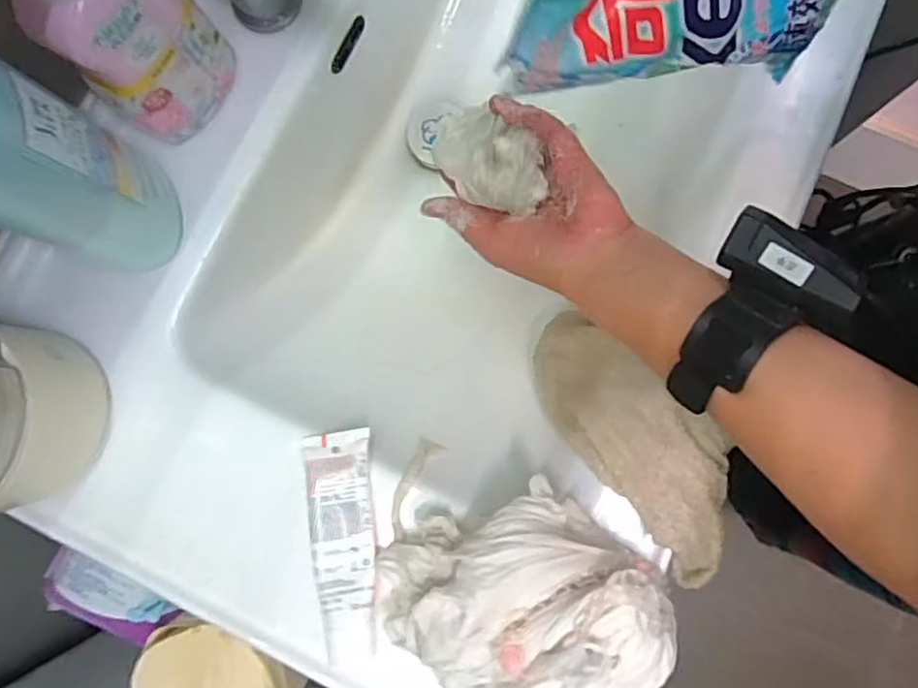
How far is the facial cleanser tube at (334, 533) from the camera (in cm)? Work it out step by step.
Endpoints: (336, 431), (351, 666)
True span ≈ 15.1 cm
Span in the image = sqrt((351 - 336)^2 + (666 - 431)^2) = 235 px
Focal length ≈ 670 px
Depth = focal length * true span / span in the image = 670 * 15.1 / 235 = 43.1 cm
